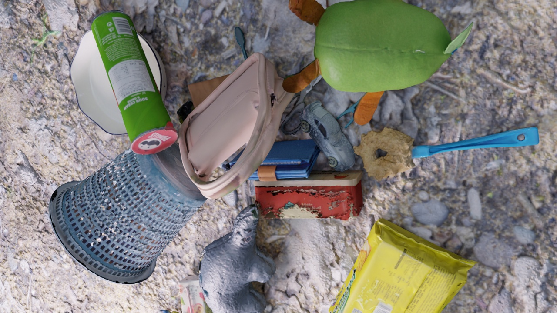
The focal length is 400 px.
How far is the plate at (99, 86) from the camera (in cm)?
75.5
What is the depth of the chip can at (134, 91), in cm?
63.5
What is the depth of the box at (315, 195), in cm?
65.0
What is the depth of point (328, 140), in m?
0.61
